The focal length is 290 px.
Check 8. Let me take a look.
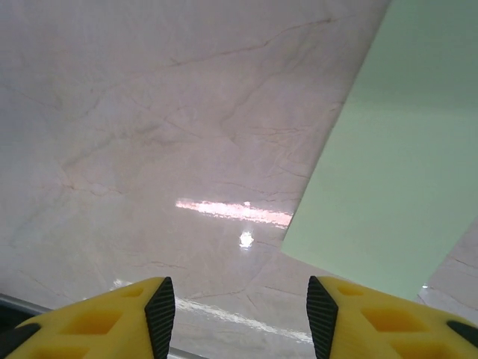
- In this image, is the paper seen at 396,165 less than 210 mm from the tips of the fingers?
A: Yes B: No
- A
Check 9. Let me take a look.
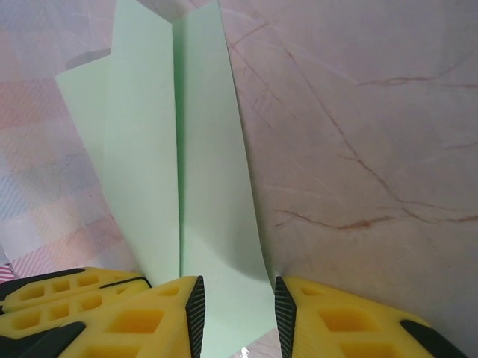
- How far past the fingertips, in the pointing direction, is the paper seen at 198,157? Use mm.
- 20 mm.
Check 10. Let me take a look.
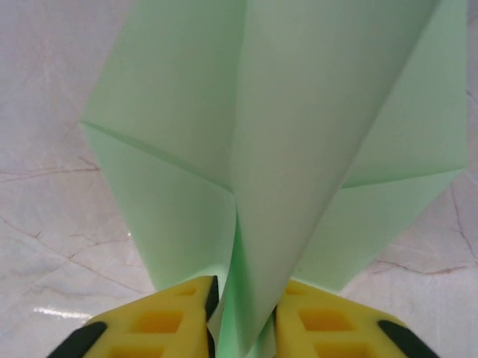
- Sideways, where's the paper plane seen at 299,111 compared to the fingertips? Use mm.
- Right: 18 mm.
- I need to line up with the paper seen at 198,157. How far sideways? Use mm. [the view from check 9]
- Left: 13 mm.
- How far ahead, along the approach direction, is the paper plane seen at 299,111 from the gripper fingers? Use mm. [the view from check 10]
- 23 mm.
